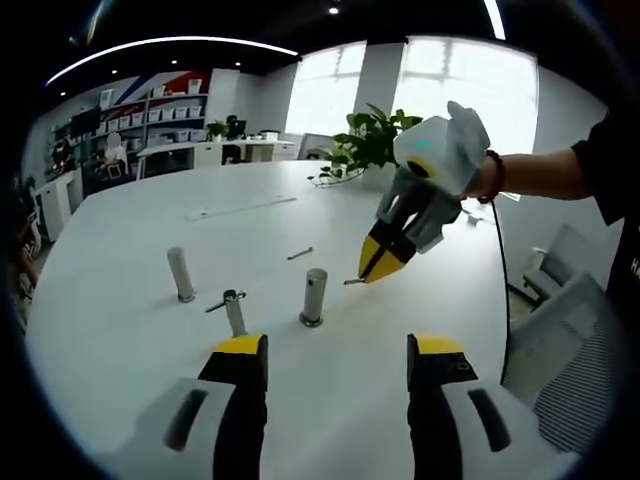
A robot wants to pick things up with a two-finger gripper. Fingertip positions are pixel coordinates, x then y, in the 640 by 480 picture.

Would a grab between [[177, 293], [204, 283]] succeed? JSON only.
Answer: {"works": false, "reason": "misses"}

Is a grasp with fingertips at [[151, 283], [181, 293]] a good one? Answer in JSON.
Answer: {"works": false, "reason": "misses"}

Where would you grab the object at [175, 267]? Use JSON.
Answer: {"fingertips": [[164, 278], [195, 268]]}

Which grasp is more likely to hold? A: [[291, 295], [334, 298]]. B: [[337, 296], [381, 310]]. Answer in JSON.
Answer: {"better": "A", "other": "misses"}

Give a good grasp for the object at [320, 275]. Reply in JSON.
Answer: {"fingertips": [[293, 294], [333, 300]]}

